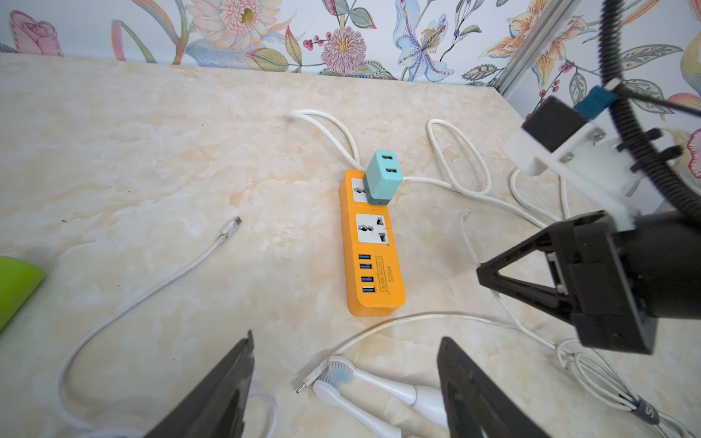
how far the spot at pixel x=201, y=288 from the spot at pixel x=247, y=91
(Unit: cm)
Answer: 29.9 centimetres
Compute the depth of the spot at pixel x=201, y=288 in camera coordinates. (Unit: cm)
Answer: 22.4 centimetres
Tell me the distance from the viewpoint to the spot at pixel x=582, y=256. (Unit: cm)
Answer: 14.8 centimetres
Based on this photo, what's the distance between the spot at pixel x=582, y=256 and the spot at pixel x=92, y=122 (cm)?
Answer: 48.4 centimetres
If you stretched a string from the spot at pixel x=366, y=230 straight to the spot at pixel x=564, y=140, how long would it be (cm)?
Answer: 17.2 centimetres
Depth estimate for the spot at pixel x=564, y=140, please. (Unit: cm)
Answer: 15.9 centimetres
